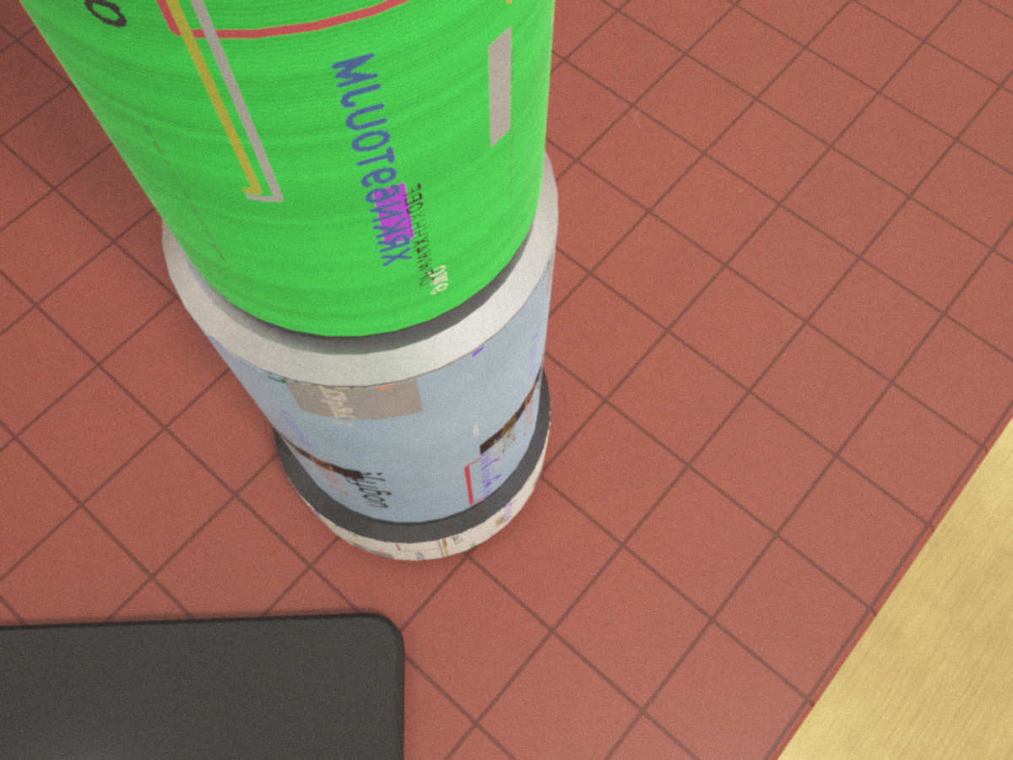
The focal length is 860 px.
[INFO] distance the surface at (420, 230) to the surface at (249, 228) (cm): 2.3
[INFO] distance the surface at (456, 288) to the surface at (779, 584) (cm): 18.4
[INFO] distance the surface at (506, 711) to the surface at (595, 579) (cm): 4.8
[INFO] viewer distance to the surface at (249, 228) (cm): 11.3
[INFO] the surface at (506, 711) distance from lens (cm): 26.0
